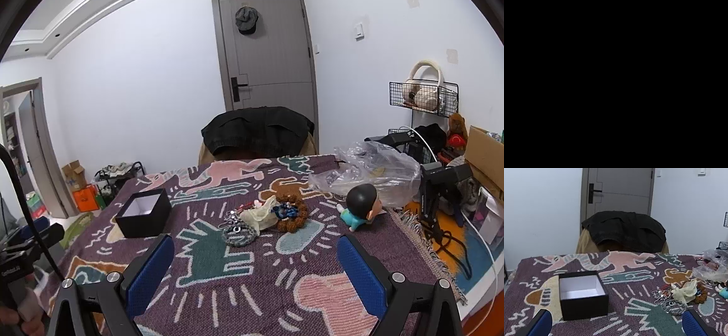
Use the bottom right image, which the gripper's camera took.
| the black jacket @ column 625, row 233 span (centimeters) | 49 |
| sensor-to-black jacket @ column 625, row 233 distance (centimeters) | 86 |
